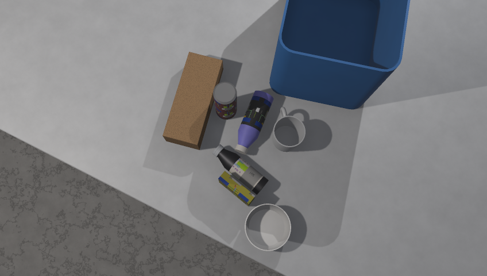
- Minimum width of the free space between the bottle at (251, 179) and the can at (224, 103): 3 in
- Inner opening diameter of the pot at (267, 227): 4 in
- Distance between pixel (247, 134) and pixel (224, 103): 4 in
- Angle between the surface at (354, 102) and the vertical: 0 deg
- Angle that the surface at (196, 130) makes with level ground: 0 deg
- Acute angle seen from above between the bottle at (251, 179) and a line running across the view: 40 deg
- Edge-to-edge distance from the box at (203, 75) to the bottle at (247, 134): 3 in
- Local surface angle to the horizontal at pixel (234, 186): 0 deg
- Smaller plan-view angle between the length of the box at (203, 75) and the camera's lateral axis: 75 deg
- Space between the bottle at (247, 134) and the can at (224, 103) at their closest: 1 in
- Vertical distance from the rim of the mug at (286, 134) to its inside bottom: 3 in
